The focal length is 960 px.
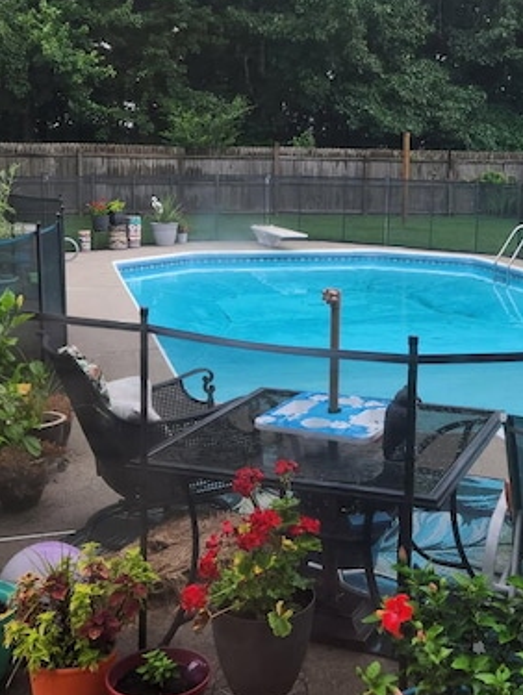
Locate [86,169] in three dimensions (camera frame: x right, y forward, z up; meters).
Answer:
(-3.72, 20.74, 3.83)

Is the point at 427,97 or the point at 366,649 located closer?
the point at 366,649

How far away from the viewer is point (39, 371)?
11.0 ft

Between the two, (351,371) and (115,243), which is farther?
(115,243)

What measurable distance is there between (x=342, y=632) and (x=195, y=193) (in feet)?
57.1

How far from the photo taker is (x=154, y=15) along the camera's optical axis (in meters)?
23.4

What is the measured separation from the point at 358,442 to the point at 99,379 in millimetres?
1620

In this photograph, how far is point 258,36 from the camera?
955 inches

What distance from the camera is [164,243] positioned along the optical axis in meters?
18.6

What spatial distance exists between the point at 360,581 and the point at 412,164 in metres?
19.9

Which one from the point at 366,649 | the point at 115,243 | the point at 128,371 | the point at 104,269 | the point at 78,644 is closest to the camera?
the point at 78,644

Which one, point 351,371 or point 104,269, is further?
point 104,269

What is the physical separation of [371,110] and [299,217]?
4.95m

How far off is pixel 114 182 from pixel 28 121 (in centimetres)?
562

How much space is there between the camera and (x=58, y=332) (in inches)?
176

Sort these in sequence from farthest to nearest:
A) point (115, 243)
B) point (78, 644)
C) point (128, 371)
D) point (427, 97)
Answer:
1. point (427, 97)
2. point (115, 243)
3. point (128, 371)
4. point (78, 644)

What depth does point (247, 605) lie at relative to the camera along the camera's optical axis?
276cm

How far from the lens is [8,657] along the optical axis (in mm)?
3144

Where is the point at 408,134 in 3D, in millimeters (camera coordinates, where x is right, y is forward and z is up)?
(3757, 23900, 5442)

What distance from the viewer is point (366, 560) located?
3.24 meters

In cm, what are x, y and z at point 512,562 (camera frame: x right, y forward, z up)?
(81, 309, -69)

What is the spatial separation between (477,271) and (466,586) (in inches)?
583

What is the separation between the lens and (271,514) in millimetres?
2685
